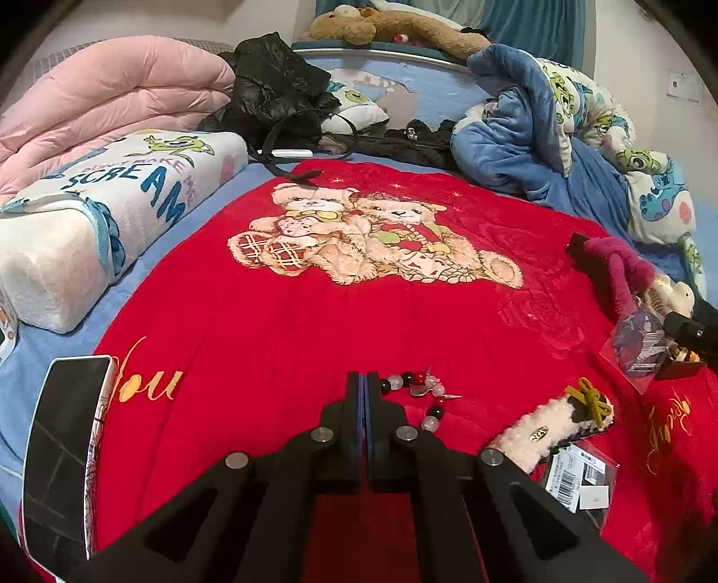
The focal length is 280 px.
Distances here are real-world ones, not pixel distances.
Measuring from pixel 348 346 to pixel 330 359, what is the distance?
1.7cm

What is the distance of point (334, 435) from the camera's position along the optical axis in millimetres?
79

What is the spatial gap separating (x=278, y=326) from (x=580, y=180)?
39.70 inches

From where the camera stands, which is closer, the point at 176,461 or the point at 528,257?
the point at 176,461

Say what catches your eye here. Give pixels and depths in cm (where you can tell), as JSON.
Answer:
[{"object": "red blanket", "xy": [314, 323], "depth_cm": 19.3}, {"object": "barcoded packet", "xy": [579, 478]}, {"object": "phone", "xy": [63, 453]}, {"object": "dark card", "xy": [640, 343]}, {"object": "beaded bracelet", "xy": [419, 391]}, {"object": "fluffy white clip", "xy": [552, 428], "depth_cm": 11.5}]

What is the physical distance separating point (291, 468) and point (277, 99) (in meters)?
0.887

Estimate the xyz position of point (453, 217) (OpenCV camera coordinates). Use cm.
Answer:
(15.6, -14.8, 42.2)

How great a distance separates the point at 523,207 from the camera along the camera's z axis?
553mm

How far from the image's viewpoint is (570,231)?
0.504 metres

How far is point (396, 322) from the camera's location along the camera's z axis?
0.675 feet

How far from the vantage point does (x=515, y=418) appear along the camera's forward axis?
5.88 inches

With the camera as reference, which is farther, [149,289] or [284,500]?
[149,289]

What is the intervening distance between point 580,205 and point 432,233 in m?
0.702

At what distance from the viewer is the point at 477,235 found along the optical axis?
0.382 meters

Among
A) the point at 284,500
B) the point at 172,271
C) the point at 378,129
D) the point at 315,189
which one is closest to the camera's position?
the point at 284,500

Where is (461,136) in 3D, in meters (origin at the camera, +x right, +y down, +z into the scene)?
(0.317, -0.527, 0.688)

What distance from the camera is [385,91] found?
0.952 metres

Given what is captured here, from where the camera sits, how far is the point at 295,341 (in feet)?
0.584
